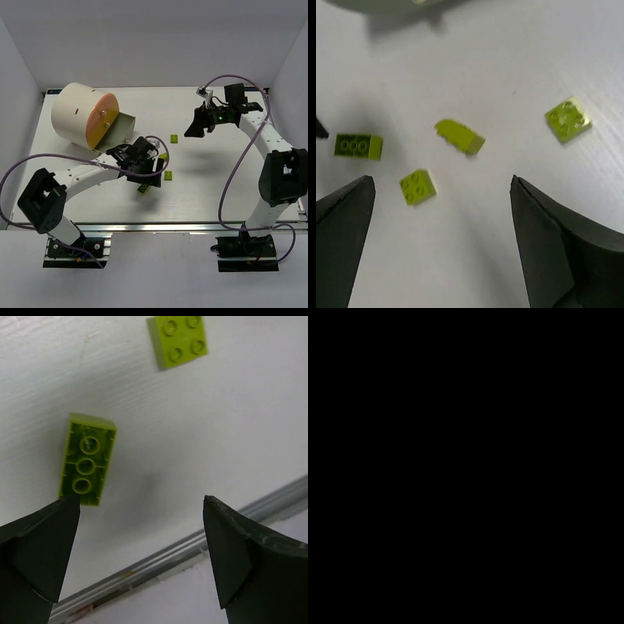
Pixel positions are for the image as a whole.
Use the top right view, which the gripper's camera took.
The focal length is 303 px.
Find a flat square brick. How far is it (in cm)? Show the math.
Position in the image: (568, 119)
Opposite edges: (551, 131), (581, 110)
Size in the image = sqrt((581 - 551)^2 + (131 - 110)^2) = 37 px
True size ≈ 3.2 cm
Distance from the camera = focal length * true size / size in the image = 303 * 3.2 / 37 = 26.2 cm
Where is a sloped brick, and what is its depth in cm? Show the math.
Position in the image: (460, 136)
Opposite edges: (438, 122), (479, 150)
Size in the image = sqrt((479 - 438)^2 + (150 - 122)^2) = 50 px
True size ≈ 5.4 cm
Distance from the camera = focal length * true size / size in the image = 303 * 5.4 / 50 = 32.7 cm
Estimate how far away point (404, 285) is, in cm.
35.5
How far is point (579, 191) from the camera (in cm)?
28.6
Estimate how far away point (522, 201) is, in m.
0.12
